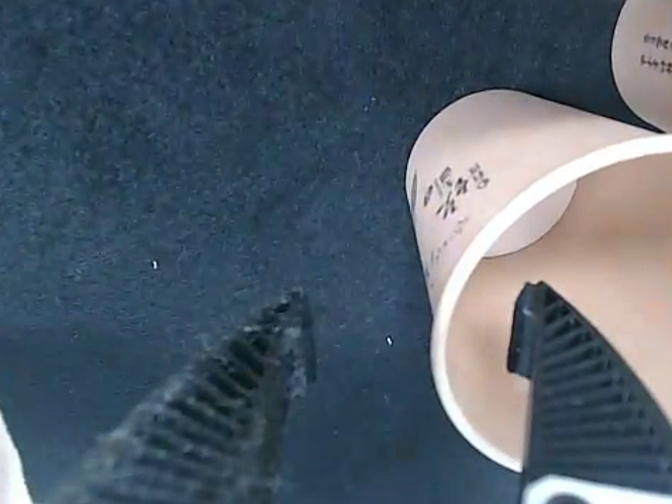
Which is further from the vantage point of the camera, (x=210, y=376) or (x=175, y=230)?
(x=175, y=230)

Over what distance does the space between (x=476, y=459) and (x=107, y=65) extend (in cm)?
18.2

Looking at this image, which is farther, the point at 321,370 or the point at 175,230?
the point at 321,370

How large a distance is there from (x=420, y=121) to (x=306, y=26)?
0.135ft

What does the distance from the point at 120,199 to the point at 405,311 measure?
0.093 metres

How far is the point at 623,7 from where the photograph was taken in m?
0.169

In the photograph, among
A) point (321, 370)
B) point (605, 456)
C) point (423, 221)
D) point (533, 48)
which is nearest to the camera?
point (605, 456)

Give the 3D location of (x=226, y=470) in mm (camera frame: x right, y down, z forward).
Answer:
(-15, 30, 91)

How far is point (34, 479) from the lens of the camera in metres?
0.226

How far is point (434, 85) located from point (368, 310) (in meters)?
0.074

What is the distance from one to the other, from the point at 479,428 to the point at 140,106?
0.118m

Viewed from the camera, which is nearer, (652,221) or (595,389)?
(595,389)

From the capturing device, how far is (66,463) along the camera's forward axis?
0.223m

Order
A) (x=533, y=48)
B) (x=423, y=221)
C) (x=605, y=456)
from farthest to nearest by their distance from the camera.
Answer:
1. (x=533, y=48)
2. (x=423, y=221)
3. (x=605, y=456)

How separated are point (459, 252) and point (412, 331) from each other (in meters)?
0.105

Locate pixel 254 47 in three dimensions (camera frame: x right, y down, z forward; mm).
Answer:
(-21, -54, 167)

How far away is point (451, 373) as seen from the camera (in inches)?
4.89

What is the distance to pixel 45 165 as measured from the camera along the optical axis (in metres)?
0.177

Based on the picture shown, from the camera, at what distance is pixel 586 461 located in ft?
0.288

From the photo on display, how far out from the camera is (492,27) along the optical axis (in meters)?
0.170

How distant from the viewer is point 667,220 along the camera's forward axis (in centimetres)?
15.2

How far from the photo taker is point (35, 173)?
17.7 cm

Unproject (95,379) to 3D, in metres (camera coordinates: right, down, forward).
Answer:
(-0.076, 0.040, 0.208)
